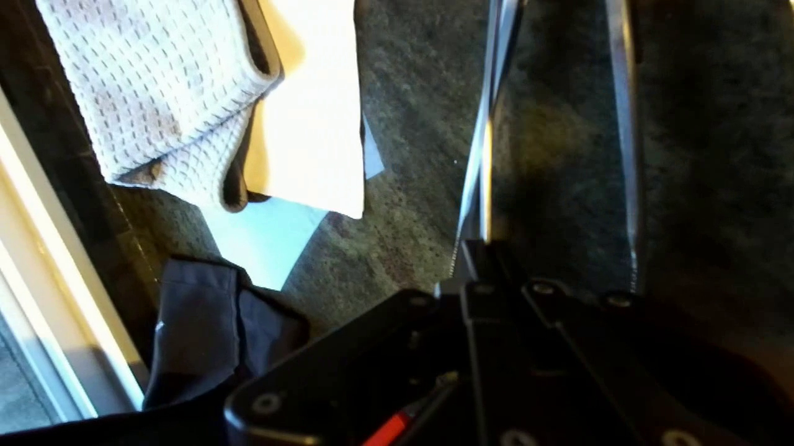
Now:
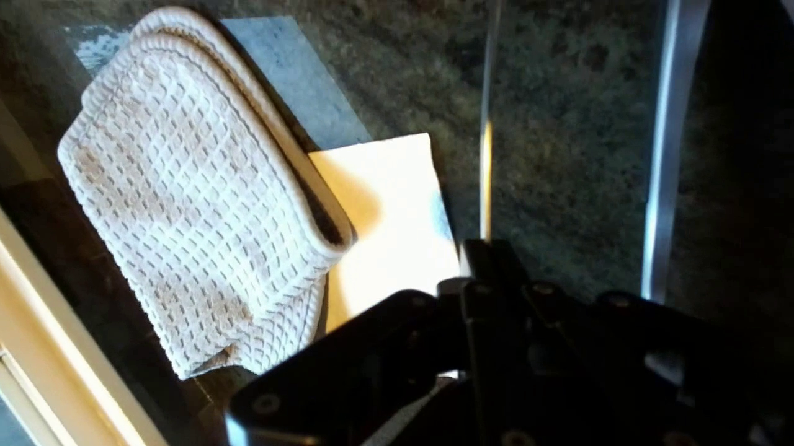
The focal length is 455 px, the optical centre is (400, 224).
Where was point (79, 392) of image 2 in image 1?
[5, 187]
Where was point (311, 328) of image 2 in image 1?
[231, 151]
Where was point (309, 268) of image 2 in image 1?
[237, 90]
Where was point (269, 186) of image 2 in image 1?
[216, 12]
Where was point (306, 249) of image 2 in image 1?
[238, 72]
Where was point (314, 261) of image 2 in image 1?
[243, 85]
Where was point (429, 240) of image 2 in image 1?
[340, 87]
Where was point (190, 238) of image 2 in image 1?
[137, 51]
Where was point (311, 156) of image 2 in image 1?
out of view
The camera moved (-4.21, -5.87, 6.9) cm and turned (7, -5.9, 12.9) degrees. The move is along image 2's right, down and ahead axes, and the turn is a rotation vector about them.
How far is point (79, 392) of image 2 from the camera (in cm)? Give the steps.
Same point in image 1: (5, 187)
Lens distortion: small
With the camera's turn undone = (5, 187) rotated by (-7, 5.9, -12.9) degrees = (85, 321)
Disparity in y = 321 - 392 = -71 px
Pixels from centre = 321 - 224 = 97 px
Depth = (focal length * move down - pixels from centre * move ahead) / disparity = (455 * (-5.87) - 97 * 6.9) / (-71) = (-2670.85 - 669.3) / (-71) = -3340.15 / (-71) = 47.0 cm
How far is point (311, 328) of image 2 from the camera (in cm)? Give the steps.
Same point in image 1: (231, 151)
Lens distortion: small
With the camera's turn undone = (231, 151) rotated by (-7, 5.9, -12.9) degrees = (278, 241)
Disparity in y = 241 - 328 = -87 px
Pixels from centre = 241 - 224 = 17 px
Depth = (focal length * move down - pixels from centre * move ahead) / disparity = (455 * (-5.87) - 17 * 6.9) / (-87) = (-2670.85 - 117.3) / (-87) = -2788.15 / (-87) = 32.0 cm
